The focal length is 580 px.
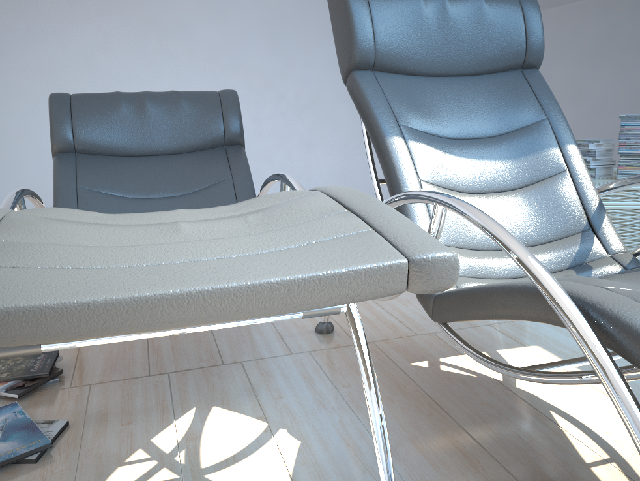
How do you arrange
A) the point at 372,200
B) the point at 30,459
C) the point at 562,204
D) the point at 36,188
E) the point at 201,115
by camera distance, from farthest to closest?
the point at 36,188 > the point at 201,115 > the point at 562,204 > the point at 30,459 > the point at 372,200

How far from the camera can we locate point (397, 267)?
0.68m

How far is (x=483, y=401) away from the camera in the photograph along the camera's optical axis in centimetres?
173

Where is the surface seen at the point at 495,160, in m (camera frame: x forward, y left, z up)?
(1.82, -0.55, 0.25)

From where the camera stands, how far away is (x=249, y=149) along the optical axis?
13.8ft

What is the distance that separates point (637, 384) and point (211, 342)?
1466mm

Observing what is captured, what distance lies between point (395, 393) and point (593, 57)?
2.97 metres

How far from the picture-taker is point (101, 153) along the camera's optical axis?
218 centimetres

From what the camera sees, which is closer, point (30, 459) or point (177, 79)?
point (30, 459)

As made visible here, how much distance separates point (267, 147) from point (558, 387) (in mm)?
2917

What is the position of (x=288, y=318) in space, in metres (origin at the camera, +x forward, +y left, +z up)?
(1.28, 0.07, -0.17)

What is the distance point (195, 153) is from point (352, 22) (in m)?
0.82

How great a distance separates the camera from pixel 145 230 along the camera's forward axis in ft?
2.91

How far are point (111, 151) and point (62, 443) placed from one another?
3.57 ft

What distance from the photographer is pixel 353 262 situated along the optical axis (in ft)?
2.22

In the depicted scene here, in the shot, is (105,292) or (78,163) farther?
(78,163)

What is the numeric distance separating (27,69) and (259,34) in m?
1.53

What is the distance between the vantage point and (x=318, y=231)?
2.66 ft

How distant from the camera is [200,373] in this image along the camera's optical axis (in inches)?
77.1

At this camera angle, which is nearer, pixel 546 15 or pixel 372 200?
pixel 372 200

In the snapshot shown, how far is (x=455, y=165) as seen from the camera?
5.78 ft

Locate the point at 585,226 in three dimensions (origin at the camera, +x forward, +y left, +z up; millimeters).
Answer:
(1752, -802, 41)

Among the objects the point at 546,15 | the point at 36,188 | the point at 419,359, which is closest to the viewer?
the point at 419,359
